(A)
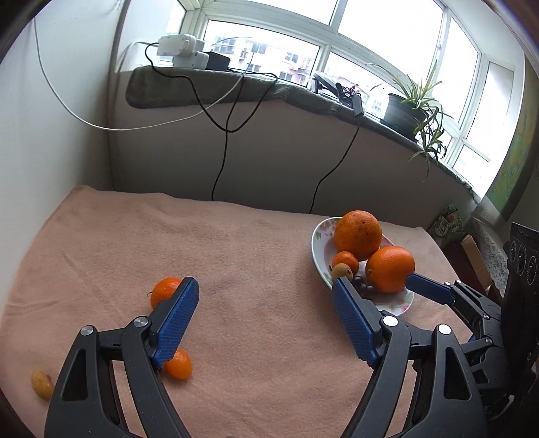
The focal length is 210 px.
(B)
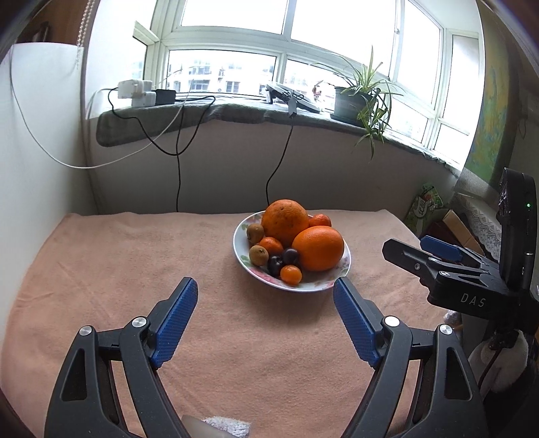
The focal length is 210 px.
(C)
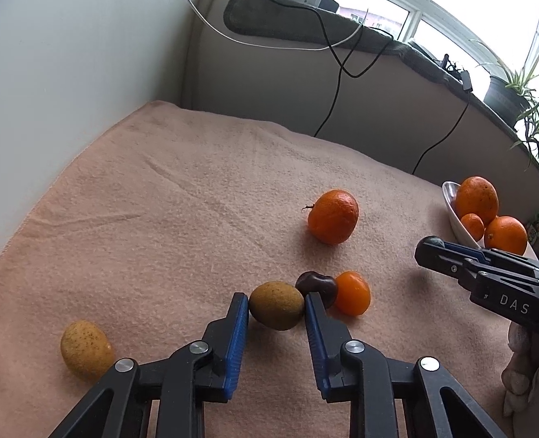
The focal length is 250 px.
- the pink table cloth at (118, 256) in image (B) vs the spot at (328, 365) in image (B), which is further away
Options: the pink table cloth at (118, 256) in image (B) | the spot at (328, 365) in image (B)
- the pink table cloth at (118, 256) in image (B)
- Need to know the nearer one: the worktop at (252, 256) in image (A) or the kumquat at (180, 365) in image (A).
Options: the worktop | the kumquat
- the kumquat
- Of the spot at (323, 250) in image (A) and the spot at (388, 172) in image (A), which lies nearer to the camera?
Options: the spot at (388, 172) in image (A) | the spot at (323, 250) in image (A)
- the spot at (323, 250) in image (A)
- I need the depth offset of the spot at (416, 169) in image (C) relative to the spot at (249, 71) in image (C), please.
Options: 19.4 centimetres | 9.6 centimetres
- 9.6 centimetres
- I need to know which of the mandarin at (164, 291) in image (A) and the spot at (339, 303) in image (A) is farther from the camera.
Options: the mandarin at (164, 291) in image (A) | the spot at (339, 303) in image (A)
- the mandarin at (164, 291) in image (A)
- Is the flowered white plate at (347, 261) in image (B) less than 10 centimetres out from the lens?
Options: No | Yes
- No
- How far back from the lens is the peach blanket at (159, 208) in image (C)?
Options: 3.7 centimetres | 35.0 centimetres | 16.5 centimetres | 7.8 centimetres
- 16.5 centimetres
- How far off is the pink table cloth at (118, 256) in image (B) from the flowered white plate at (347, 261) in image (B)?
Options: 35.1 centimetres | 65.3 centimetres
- 35.1 centimetres
